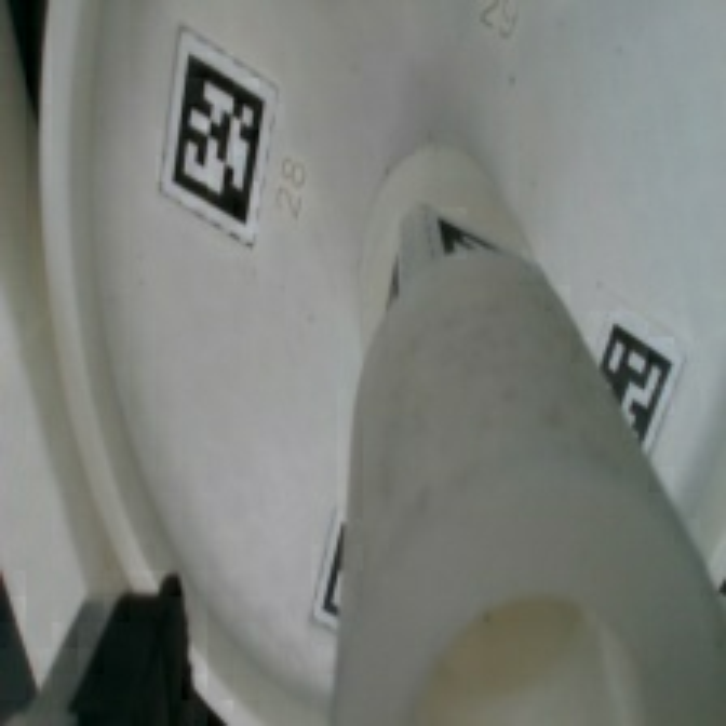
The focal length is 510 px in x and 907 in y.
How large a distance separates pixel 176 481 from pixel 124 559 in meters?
0.016

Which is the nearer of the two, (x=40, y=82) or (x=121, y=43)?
(x=121, y=43)

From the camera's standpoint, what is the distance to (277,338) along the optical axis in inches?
5.16

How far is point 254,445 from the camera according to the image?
135 mm

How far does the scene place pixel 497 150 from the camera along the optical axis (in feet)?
0.459

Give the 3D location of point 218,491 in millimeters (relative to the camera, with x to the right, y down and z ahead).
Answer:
(-40, 20, 137)

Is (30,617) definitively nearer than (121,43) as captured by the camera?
No

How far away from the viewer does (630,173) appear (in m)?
0.144

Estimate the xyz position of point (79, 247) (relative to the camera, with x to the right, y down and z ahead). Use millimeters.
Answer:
(-68, -14, 120)

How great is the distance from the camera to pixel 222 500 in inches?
5.41

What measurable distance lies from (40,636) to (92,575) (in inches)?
0.68

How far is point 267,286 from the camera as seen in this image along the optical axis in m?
0.128

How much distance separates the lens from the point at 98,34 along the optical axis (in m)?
0.114

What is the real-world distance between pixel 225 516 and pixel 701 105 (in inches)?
5.70

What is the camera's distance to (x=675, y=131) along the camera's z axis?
142 millimetres

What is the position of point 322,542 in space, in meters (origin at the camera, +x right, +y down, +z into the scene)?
(-0.013, 0.029, 0.141)

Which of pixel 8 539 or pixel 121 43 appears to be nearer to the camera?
pixel 121 43

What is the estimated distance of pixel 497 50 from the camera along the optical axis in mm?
137

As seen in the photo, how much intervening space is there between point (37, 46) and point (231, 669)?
0.350 ft

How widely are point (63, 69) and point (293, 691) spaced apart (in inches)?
4.25

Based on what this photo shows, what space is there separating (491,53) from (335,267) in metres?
0.053
